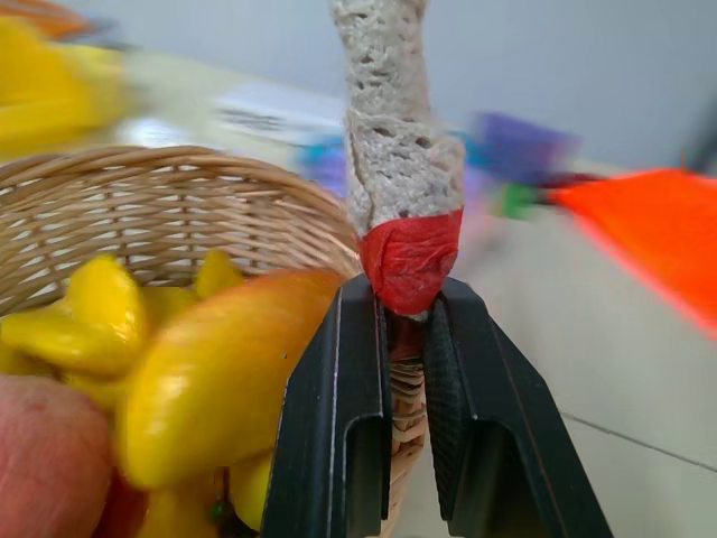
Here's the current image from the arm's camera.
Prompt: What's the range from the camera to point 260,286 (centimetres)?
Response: Roughly 14 cm.

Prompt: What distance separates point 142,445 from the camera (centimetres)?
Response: 11 cm or so.

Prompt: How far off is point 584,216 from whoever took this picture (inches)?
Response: I'd say 16 in.

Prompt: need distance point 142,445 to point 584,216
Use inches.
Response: I'd say 16 in.

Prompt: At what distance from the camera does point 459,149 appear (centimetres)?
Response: 7 cm, roughly.

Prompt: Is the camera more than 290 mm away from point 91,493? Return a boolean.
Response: False

